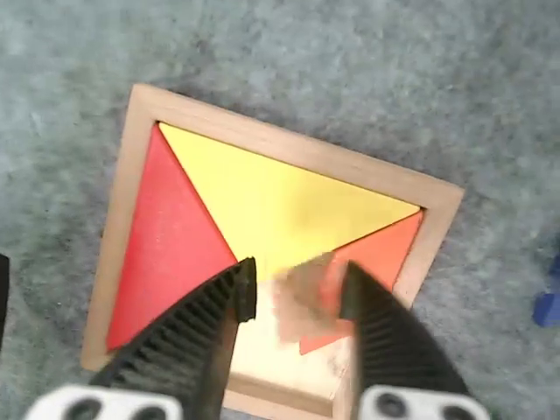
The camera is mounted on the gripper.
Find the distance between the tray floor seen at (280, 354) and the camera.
17.0 cm
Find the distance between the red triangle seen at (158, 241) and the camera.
14.7 cm
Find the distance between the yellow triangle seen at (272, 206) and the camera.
14.2 cm
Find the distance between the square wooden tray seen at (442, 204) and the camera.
14.0 cm
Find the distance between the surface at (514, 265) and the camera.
15.5 cm
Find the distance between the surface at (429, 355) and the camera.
9.2 cm
